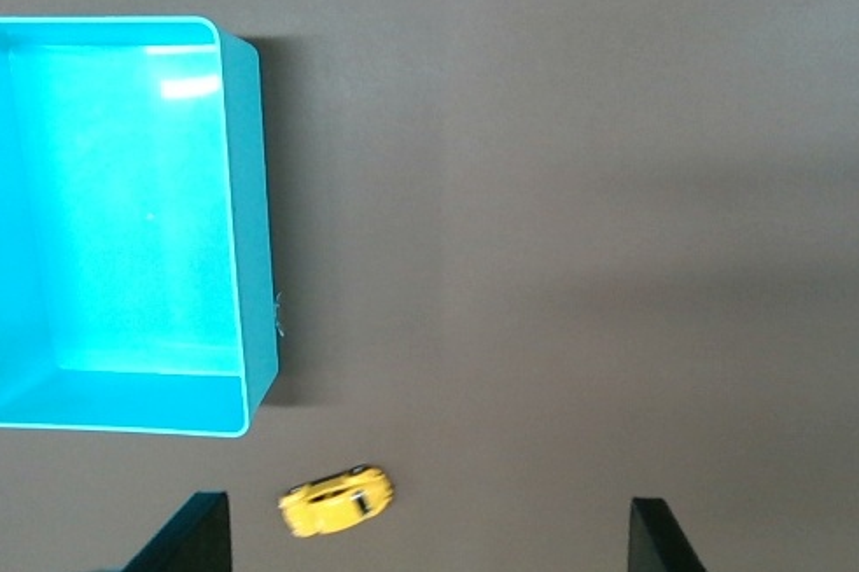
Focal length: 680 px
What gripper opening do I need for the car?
Approximately 5.4 cm.
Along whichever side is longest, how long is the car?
Approximately 11.1 cm.
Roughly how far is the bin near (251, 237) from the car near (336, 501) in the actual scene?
Approximately 27.2 cm.
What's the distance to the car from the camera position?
Approximately 65.3 cm.
